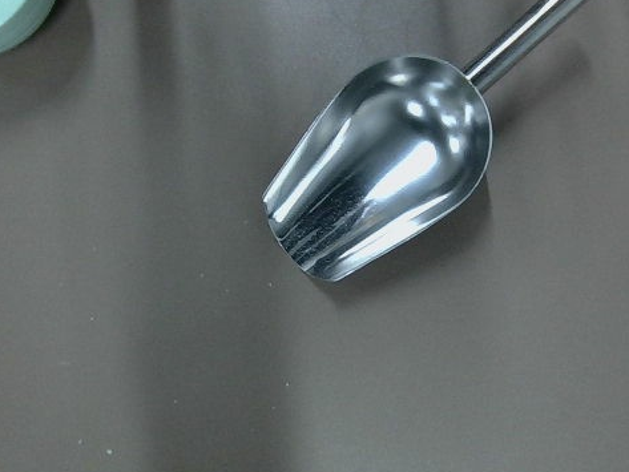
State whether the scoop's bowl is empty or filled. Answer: The scoop's bowl is empty.
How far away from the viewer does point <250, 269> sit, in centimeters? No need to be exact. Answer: 39 cm
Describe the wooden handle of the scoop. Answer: The scoop's handle isn't wooden; it is shiny metal.
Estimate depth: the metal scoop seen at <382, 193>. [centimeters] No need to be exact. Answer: 36 cm
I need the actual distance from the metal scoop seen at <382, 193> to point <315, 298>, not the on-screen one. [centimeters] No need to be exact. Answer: 8 cm
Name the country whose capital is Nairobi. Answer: Kenya
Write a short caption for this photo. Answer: Shiny metal scoop on a grey surface
